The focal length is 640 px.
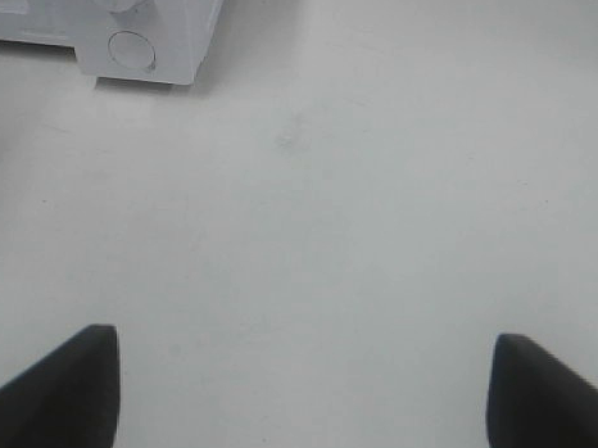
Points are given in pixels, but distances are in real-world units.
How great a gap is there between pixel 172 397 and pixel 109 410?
266mm

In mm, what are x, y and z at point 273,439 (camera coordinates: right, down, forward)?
(-14, 117, 354)

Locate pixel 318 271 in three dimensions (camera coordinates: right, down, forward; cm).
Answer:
(1.3, 3.1, 42.5)

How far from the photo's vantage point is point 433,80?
1.830ft

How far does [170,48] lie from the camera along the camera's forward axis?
1.621 feet

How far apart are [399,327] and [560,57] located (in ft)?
1.106

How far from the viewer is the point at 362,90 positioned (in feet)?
1.790

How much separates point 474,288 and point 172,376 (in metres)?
0.199

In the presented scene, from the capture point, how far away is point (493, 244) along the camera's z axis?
0.445 m

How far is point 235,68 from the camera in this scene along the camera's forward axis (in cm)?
55.9

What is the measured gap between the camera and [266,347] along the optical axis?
0.389 metres

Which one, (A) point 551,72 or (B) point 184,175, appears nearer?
(B) point 184,175

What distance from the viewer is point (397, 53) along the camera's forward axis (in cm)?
58.1

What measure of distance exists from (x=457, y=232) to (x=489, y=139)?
0.106m

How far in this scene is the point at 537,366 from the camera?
0.105 meters

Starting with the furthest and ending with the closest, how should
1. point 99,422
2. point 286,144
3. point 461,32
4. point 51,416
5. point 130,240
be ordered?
point 461,32 → point 286,144 → point 130,240 → point 99,422 → point 51,416

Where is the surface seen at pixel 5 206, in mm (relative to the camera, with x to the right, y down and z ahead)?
(-204, -13, 455)

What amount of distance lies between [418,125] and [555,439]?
443 mm

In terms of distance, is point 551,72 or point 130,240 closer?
point 130,240

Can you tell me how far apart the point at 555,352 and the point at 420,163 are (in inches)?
6.76

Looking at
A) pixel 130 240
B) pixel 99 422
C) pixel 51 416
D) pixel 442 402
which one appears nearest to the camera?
pixel 51 416

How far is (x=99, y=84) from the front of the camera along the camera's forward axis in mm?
541

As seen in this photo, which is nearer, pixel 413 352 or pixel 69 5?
pixel 413 352
